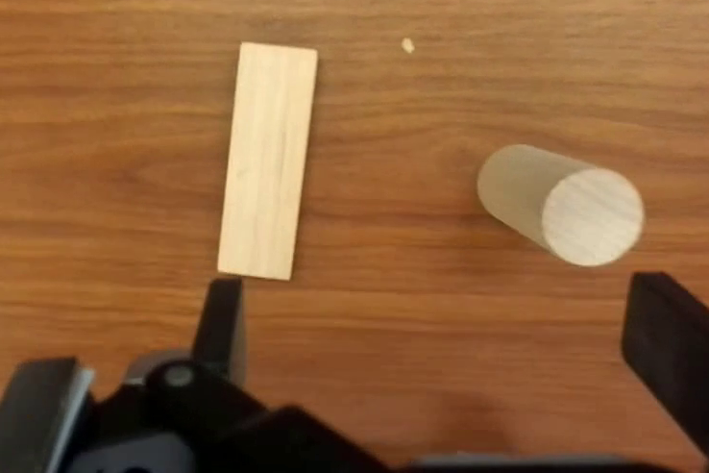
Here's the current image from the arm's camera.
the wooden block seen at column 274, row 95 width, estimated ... 2.9 cm
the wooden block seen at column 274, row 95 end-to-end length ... 9.1 cm
